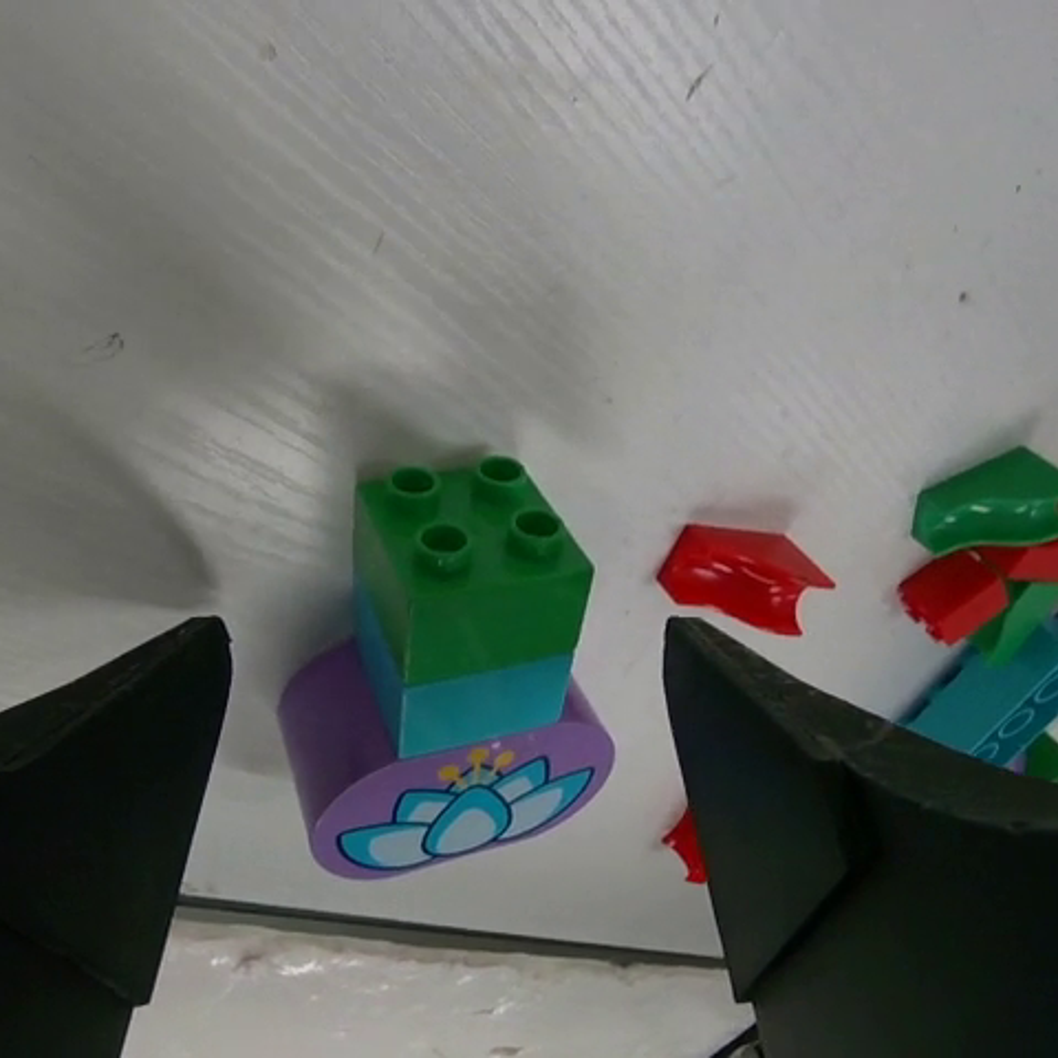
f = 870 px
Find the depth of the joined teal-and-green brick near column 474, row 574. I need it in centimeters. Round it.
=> 14cm
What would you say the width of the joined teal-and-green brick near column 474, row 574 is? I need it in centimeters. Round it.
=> 4cm
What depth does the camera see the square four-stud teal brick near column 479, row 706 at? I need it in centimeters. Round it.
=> 15cm
